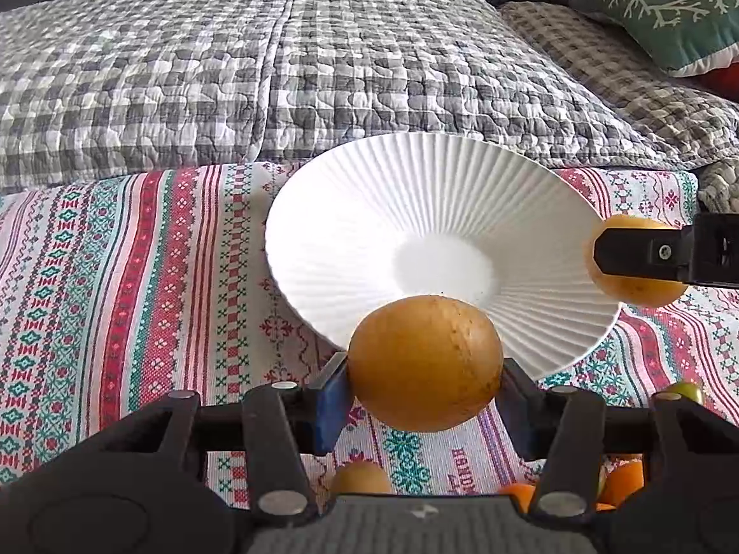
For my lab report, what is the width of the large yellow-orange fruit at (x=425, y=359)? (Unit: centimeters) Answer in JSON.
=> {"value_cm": 4.4}
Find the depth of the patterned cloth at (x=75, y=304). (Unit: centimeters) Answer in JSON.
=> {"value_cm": 23.1}
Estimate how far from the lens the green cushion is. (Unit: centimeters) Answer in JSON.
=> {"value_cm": 45.9}
